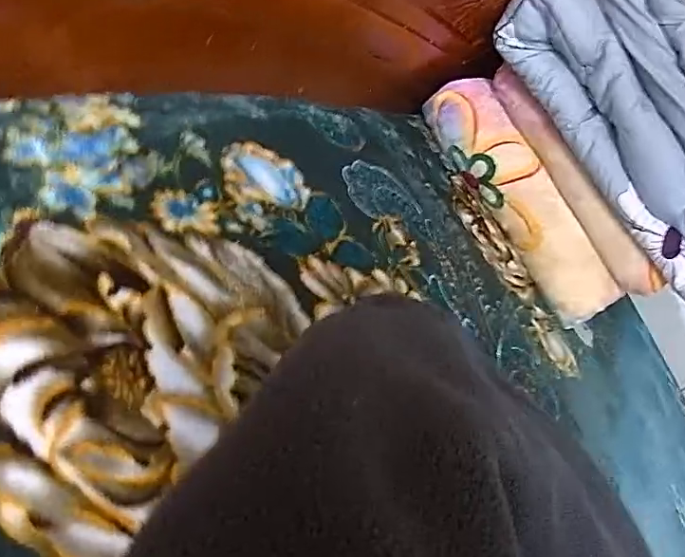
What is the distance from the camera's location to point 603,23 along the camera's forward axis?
548mm

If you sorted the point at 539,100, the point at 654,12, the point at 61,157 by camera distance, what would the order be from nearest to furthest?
the point at 61,157, the point at 654,12, the point at 539,100

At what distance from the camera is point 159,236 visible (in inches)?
11.61

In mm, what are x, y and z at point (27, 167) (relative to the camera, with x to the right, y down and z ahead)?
(-150, -63, 258)

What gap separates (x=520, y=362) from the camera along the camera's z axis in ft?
1.870

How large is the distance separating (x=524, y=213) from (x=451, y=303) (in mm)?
243

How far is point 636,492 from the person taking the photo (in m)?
0.646

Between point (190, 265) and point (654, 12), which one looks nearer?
point (190, 265)

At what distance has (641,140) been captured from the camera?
0.571 meters

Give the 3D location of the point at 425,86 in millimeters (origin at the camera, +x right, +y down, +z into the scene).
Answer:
(99, -240, 696)

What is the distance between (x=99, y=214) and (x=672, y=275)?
596 mm

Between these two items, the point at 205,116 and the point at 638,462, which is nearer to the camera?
the point at 205,116

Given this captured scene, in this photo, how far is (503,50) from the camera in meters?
0.609

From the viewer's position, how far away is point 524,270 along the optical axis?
2.418 ft

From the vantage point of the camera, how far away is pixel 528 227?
27.56 inches

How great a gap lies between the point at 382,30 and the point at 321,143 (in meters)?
0.124

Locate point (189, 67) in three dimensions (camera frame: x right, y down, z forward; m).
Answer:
(-0.104, -0.155, 0.392)

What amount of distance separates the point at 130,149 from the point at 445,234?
36.7 centimetres

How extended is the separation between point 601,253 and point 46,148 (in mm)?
607

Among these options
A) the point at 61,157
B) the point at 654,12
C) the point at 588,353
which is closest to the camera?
the point at 61,157

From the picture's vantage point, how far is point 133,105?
35.7cm

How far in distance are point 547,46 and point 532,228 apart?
22.5cm

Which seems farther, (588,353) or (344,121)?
(588,353)
